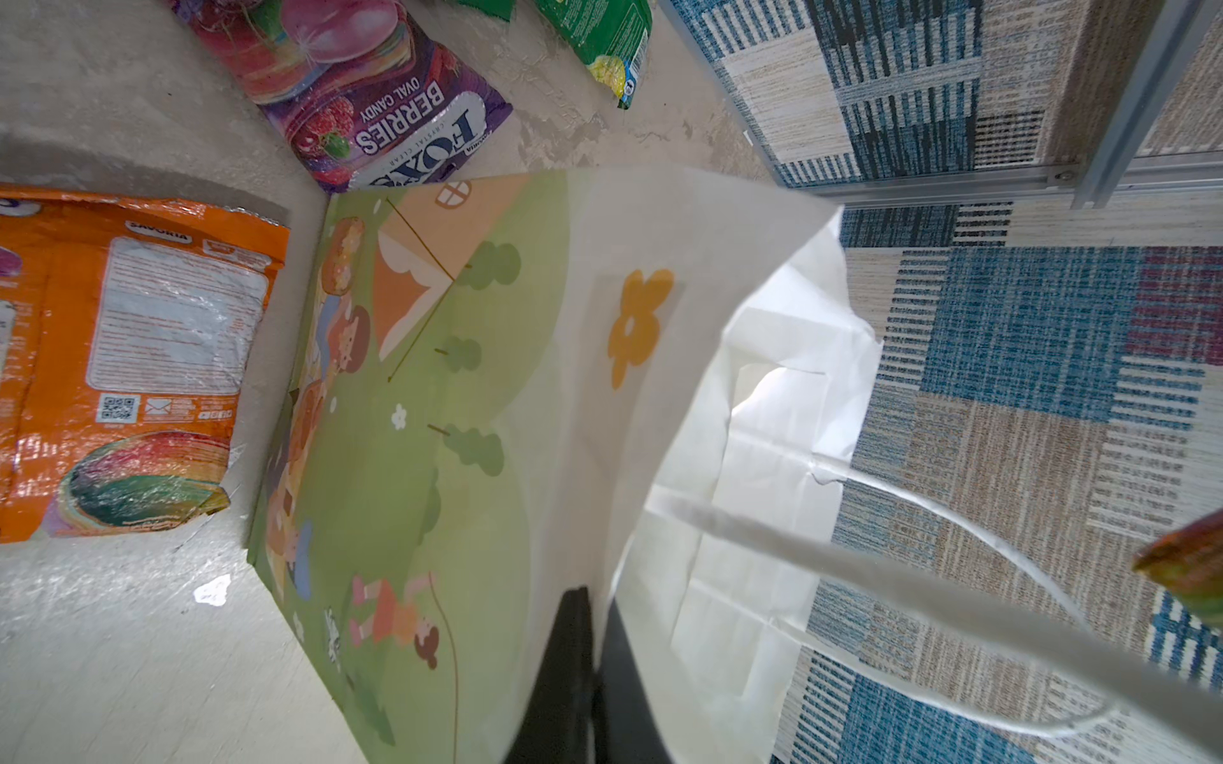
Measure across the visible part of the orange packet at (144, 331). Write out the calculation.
Actual size: about 14.4 cm
Edges: (144, 199), (144, 530)
Apparent size = 530 - 199 = 331 px
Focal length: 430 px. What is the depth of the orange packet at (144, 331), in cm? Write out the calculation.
Distance = focal length * actual size / apparent size = 430 * 14.4 / 331 = 18.7 cm
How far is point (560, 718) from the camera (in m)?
0.061
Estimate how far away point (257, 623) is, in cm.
26.7
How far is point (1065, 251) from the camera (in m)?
0.582
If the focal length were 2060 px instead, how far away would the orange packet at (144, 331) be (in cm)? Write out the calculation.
Distance = focal length * actual size / apparent size = 2060 * 14.4 / 331 = 89.6 cm
